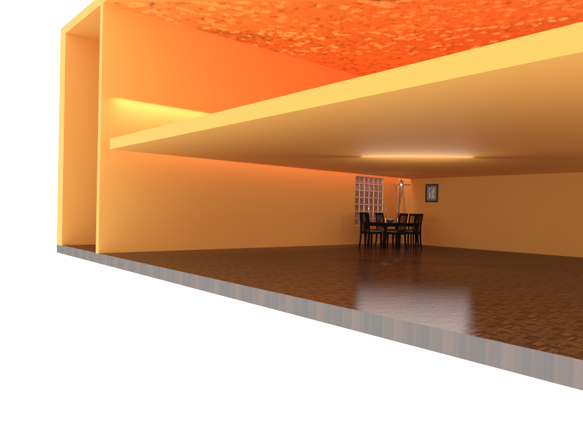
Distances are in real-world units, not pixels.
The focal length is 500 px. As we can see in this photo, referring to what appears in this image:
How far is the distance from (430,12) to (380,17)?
0.83m

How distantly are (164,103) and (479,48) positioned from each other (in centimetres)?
695

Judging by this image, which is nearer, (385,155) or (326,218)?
(385,155)

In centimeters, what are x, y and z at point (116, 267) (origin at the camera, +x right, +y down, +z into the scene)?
(-273, 76, 788)

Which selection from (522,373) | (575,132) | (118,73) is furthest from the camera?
(118,73)

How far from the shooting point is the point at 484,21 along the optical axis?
29.0 feet

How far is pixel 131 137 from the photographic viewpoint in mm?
7482

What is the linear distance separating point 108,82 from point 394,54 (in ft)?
19.4

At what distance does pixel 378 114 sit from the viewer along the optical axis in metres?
4.75

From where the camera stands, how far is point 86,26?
9.56 metres

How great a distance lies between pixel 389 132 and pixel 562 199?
257 inches

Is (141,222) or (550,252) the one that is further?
(550,252)

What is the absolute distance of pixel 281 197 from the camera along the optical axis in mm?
11036

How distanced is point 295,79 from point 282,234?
11.3ft

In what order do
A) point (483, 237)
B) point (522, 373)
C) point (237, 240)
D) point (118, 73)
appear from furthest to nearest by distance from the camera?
point (483, 237) → point (237, 240) → point (118, 73) → point (522, 373)

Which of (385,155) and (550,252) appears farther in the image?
(550,252)

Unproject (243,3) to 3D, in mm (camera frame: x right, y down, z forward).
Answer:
(-792, -3547, 8310)

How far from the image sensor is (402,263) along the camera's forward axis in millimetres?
8066

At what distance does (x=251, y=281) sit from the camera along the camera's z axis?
5581 millimetres

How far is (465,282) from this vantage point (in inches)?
233

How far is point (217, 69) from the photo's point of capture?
9.90 m

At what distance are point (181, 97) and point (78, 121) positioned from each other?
2.38m

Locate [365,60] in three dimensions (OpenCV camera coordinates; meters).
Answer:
(1.64, -3.53, 11.24)
